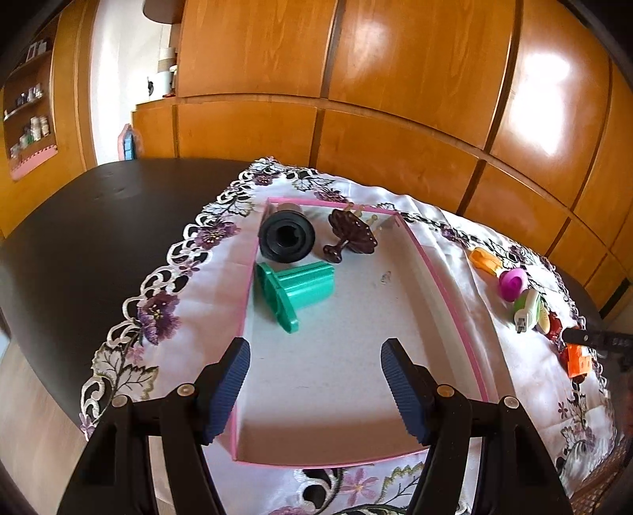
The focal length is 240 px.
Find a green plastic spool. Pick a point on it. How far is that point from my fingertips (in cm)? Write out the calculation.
Where the fingertips would meet: pixel (314, 340), depth ~ 13.1 cm
Green plastic spool: pixel (289, 290), depth ~ 19.5 cm
Forward = object depth - fingertip depth = 19.5 - 13.1 = 6.4 cm
Right of the fingertips ~ -2.0 cm
Down from the fingertips ~ -2.4 cm
Distance = sqrt(forward**2 + right**2 + down**2) = sqrt(6.4**2 + (-2.0)**2 + (-2.4)**2) = 7.1 cm
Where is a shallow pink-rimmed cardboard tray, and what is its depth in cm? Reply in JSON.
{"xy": [315, 403], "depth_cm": 16.3}
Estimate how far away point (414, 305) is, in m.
0.247
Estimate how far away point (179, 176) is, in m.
0.428
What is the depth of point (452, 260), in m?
0.336
